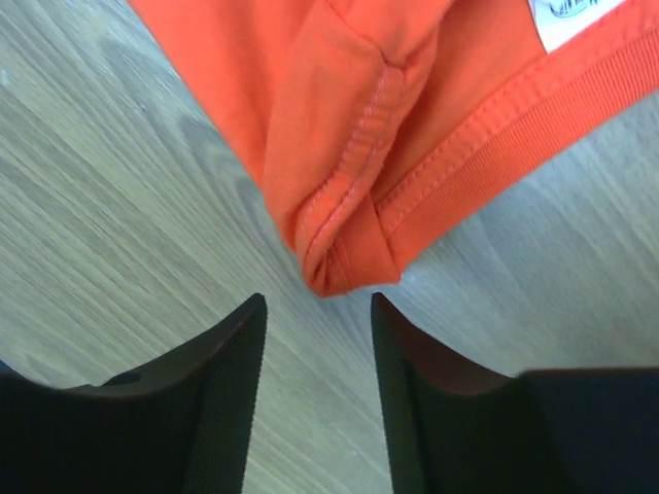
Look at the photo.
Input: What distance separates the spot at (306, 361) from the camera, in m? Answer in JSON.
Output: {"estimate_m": 0.192}
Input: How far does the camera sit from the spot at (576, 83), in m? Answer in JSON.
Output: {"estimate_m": 0.122}
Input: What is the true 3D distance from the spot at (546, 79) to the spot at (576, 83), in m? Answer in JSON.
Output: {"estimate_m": 0.009}
